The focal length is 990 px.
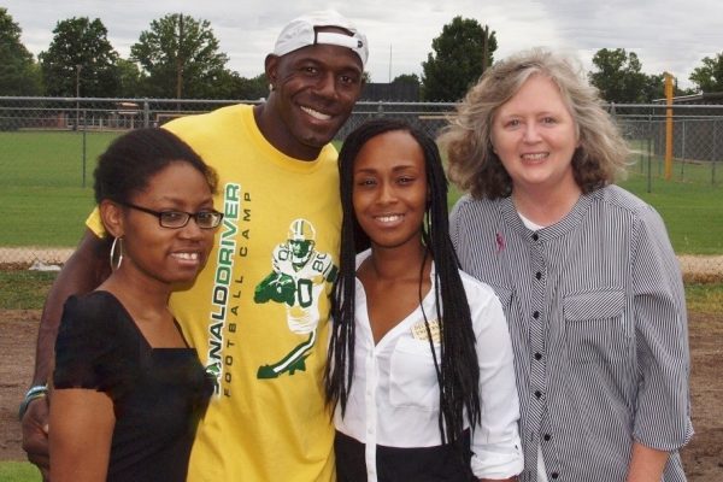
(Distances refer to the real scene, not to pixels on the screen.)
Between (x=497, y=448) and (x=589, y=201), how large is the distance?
30.3 inches

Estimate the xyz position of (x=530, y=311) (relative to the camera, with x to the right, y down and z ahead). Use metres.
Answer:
(0.49, 0.20, 2.88)

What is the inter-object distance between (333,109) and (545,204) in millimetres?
697

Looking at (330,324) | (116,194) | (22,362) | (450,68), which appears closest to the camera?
(116,194)

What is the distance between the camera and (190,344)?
279cm

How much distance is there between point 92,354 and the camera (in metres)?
2.19

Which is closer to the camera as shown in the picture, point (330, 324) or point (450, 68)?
point (330, 324)

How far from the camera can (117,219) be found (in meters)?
2.46

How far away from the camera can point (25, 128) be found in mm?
21109

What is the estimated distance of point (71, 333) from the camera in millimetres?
2211

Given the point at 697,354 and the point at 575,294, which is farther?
the point at 697,354

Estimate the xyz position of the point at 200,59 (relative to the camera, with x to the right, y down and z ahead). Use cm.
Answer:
(-1052, -1186, 6506)

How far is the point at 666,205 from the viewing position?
18.3m

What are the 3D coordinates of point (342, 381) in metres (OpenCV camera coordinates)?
(-0.05, 0.39, 2.78)

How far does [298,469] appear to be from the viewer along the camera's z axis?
111 inches

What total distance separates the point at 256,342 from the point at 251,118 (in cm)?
69

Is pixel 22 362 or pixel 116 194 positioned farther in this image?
pixel 22 362

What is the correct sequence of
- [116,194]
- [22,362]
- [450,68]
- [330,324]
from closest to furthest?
[116,194] → [330,324] → [22,362] → [450,68]

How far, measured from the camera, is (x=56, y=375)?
2191 mm

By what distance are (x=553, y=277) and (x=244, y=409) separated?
960mm

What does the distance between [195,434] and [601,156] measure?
1403 millimetres

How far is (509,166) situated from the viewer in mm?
2938

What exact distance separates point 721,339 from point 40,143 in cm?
2090
